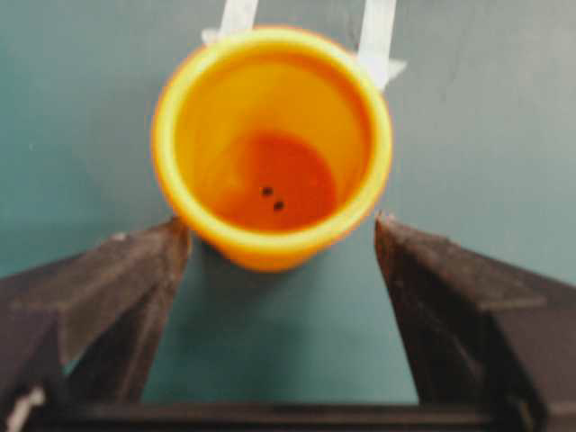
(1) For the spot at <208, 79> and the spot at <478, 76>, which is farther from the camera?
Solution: The spot at <478, 76>
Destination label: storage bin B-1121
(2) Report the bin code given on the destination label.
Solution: The destination bin code is B-1121.
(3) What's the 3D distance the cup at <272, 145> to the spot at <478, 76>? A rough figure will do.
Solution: About 9 centimeters
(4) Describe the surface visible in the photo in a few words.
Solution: A plain, dull grey-green surface.
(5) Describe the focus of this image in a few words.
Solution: Soft and slightly blurry.
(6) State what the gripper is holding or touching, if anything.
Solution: The gripper does not appear to be holding anything.
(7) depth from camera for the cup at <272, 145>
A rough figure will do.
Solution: About 19 centimeters
